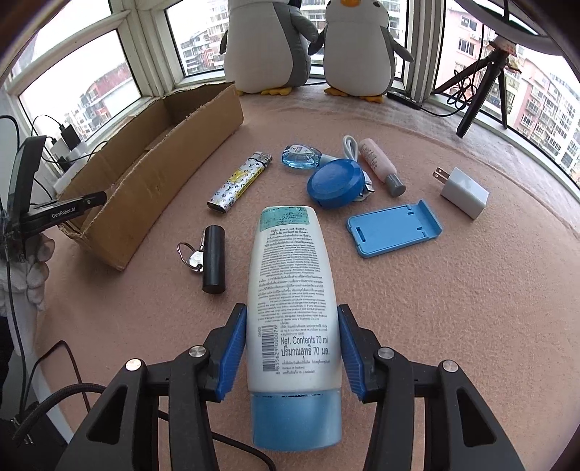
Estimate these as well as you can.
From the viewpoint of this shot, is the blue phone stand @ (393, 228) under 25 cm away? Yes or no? Yes
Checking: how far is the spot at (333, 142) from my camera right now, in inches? About 9.2 in.
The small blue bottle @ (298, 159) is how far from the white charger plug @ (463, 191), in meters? roughly 0.163 m
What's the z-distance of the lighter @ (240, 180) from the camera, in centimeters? That's 19.7 cm.
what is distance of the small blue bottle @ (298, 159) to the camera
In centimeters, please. About 20.1 cm from the camera.
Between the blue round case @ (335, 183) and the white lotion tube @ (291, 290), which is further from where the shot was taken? the blue round case
